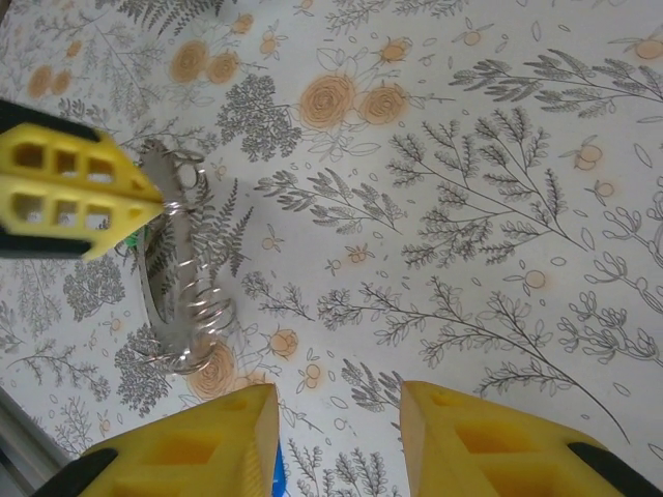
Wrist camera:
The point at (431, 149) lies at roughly 24 centimeters from the camera.
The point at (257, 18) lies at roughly 32 centimeters from the camera.
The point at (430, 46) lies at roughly 25 centimeters from the camera.
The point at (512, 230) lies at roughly 21 centimeters from the camera.
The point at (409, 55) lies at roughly 26 centimeters from the camera.
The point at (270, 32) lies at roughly 31 centimeters from the camera.
